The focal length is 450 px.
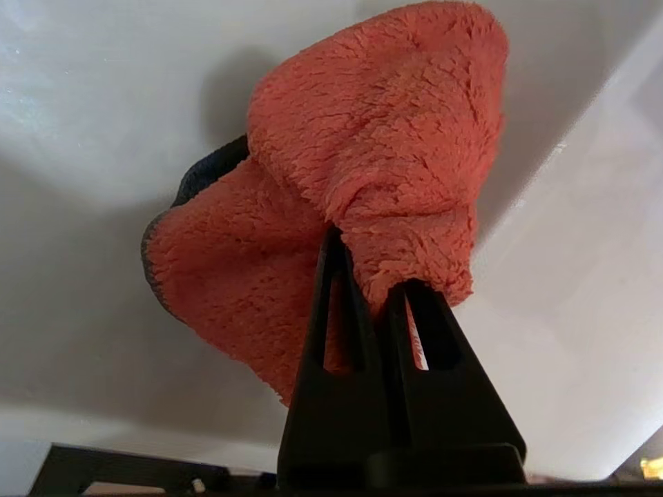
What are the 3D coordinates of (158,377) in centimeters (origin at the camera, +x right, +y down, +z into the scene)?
(-7.0, 5.3, 18.0)

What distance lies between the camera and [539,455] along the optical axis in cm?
35.6

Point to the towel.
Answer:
[368, 159]

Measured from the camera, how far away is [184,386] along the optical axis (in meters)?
0.184

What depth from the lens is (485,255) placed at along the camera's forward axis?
0.796 feet

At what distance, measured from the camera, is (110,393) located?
0.546 feet

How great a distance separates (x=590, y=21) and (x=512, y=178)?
2.98 inches

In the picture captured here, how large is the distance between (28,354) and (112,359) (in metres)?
0.028

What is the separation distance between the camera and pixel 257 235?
122mm

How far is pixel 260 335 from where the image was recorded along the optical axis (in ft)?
0.407

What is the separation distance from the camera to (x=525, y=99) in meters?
0.209

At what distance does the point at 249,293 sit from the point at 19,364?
0.316 ft

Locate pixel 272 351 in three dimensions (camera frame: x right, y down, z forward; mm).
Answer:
(-16, 28, 122)

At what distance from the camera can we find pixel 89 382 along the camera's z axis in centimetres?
16.5
